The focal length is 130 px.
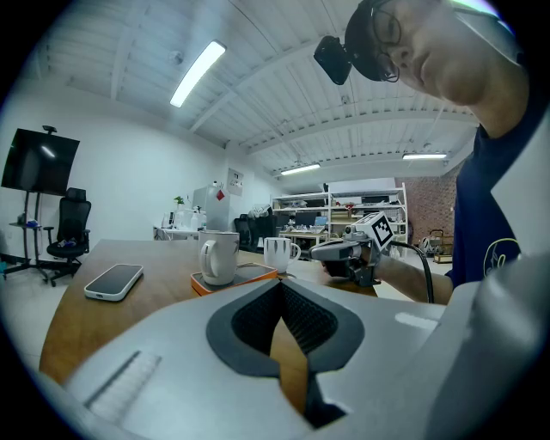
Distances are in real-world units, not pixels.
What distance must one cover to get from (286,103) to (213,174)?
6.881 ft

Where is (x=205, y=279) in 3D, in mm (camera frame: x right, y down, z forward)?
(-121, 107, 197)

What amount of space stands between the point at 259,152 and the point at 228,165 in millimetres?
947

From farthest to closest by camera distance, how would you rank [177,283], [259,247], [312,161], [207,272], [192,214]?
[312,161] → [259,247] → [192,214] → [177,283] → [207,272]

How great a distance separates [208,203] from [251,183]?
1669 millimetres

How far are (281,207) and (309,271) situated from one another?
13.484ft

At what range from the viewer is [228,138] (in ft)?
9.349

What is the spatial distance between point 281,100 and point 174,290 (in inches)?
104.79

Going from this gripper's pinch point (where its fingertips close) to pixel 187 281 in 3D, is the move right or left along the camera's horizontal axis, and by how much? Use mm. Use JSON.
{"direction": "left", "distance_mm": 204}

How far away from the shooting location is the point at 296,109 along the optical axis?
193.3 centimetres

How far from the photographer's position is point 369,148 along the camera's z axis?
2668 mm

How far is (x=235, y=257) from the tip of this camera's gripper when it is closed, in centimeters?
13.6

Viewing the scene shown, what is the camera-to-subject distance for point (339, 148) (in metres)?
2.933

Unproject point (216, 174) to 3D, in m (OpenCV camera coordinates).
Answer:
(-1.375, -1.009, 2.794)

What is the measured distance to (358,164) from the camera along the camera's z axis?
3.450 m

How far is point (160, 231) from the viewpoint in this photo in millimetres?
1761

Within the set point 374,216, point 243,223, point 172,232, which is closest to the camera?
point 374,216

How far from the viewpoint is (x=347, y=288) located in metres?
0.243

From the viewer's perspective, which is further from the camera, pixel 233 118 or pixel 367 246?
pixel 233 118

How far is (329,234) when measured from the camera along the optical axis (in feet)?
10.509

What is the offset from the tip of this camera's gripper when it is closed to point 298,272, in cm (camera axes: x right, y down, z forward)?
(5.6, 10.2, 23.8)

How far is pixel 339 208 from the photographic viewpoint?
3111 mm

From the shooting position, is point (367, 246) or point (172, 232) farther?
point (172, 232)

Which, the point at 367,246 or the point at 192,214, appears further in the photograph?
the point at 192,214

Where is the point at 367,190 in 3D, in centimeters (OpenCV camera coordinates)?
(287.4, -87.3, 354.9)

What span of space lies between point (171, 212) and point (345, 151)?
423.2cm

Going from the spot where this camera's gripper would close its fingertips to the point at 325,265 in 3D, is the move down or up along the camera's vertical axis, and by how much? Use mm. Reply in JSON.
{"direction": "down", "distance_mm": 60}
